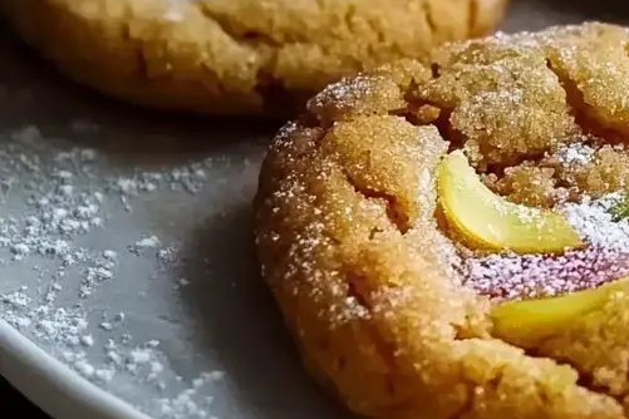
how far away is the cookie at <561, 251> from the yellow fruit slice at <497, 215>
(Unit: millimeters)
10

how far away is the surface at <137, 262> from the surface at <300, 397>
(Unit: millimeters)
32

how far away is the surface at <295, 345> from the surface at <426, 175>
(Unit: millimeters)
27

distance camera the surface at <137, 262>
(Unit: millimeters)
340

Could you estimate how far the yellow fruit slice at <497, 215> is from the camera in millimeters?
332

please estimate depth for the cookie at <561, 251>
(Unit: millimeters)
328

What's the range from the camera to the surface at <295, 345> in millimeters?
328

